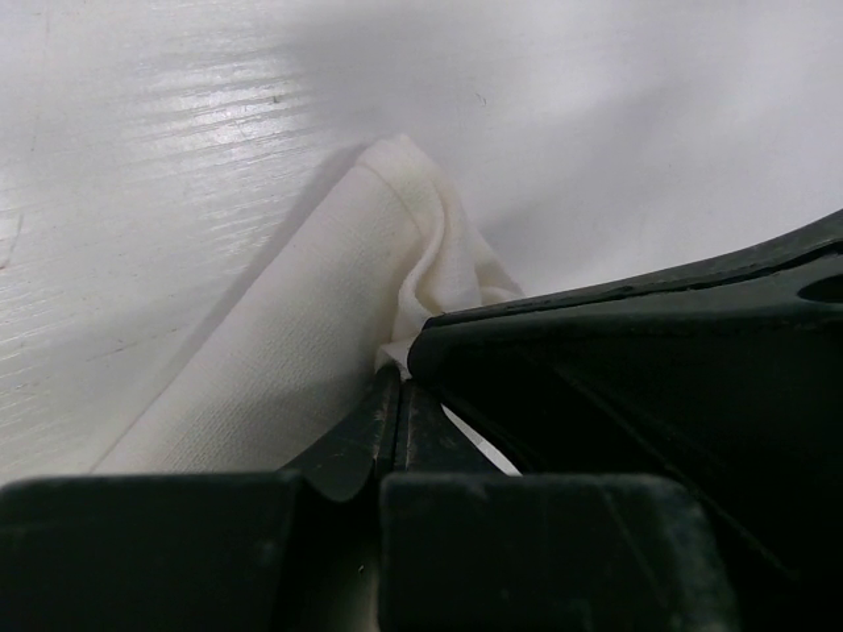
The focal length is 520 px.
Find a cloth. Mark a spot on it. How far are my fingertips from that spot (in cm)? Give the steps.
Where the fingertips would meet: pixel (404, 379), depth: about 14.9 cm
Cloth: pixel (387, 256), depth: about 13.5 cm
Ahead = object depth - fingertip depth = 13.5 - 14.9 = -1.4 cm
Right of the fingertips: about -0.4 cm
Down from the fingertips: about -3.4 cm
Distance = sqrt(ahead^2 + right^2 + down^2) = sqrt((-1.4)^2 + (-0.4)^2 + (-3.4)^2) = 3.7 cm
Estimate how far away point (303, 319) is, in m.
0.130
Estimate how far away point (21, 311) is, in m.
0.106
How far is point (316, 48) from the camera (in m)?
0.125
